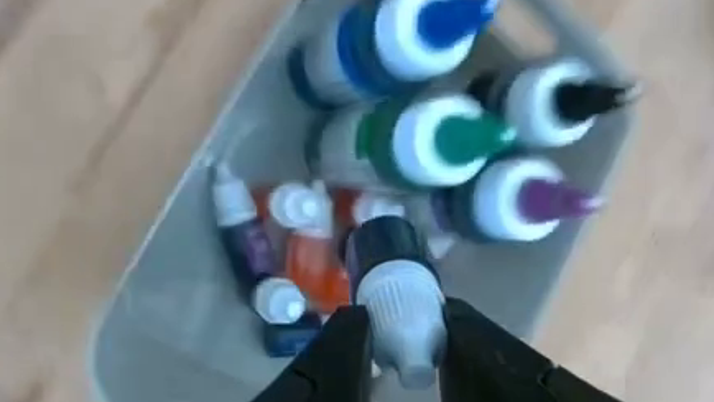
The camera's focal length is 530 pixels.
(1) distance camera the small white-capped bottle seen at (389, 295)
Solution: 9.3 centimeters.
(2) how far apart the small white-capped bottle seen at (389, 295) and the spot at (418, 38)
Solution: 9.2 centimeters.
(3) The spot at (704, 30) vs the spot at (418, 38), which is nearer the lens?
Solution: The spot at (418, 38).
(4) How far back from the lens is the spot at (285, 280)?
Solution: 21.4 centimeters.
